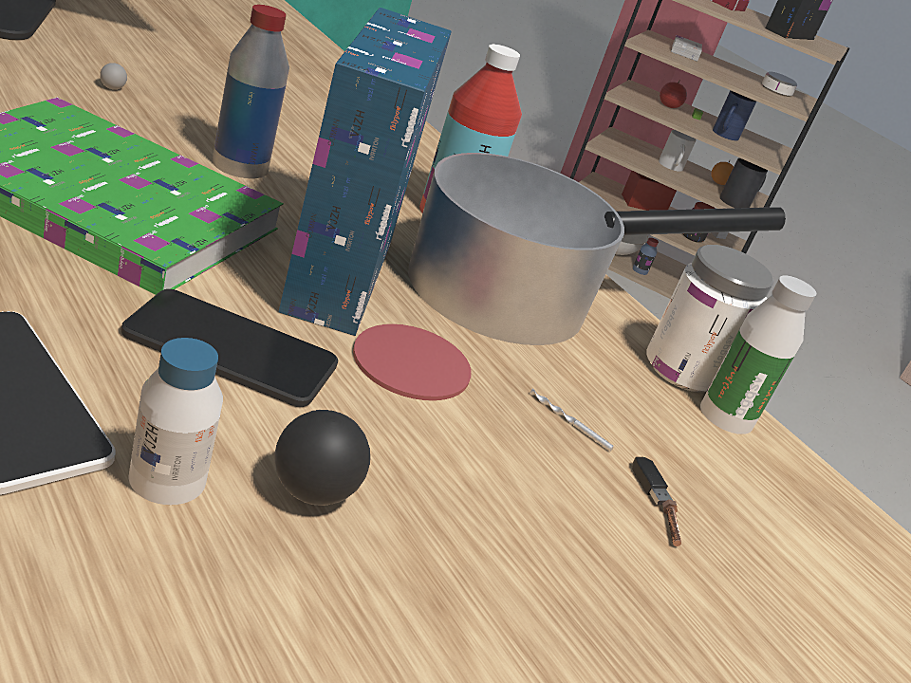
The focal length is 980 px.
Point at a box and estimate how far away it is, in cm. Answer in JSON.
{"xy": [362, 168], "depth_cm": 68.8}
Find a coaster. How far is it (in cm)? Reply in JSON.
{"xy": [412, 361], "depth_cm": 74.6}
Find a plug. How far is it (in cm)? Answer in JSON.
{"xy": [651, 479], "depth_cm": 69.8}
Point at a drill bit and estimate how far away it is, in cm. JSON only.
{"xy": [574, 422], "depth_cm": 74.0}
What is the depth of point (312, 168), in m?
0.692
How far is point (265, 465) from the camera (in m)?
0.610
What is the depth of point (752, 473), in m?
0.760
